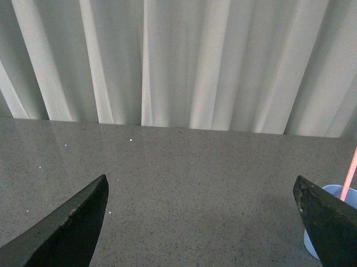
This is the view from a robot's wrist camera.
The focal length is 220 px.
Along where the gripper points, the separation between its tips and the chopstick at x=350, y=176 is 15.3 centimeters.
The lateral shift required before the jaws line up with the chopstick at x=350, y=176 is 22.3 centimeters to the right.
